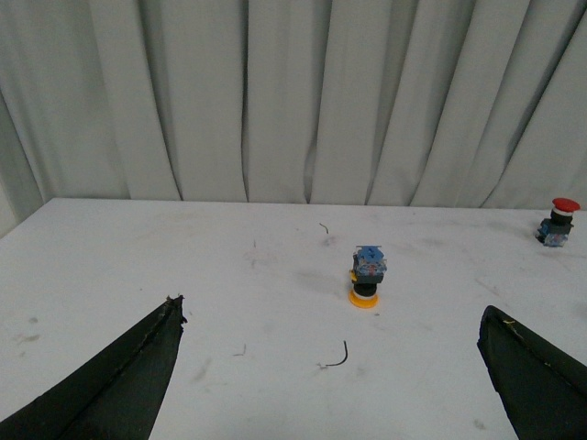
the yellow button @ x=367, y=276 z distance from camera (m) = 0.437
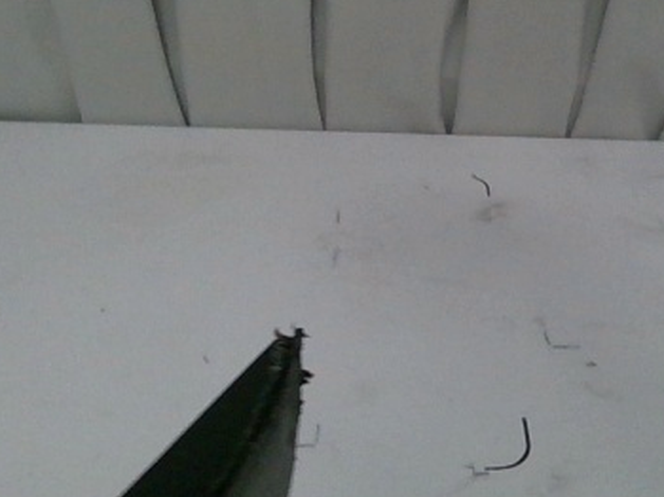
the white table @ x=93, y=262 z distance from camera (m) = 0.543
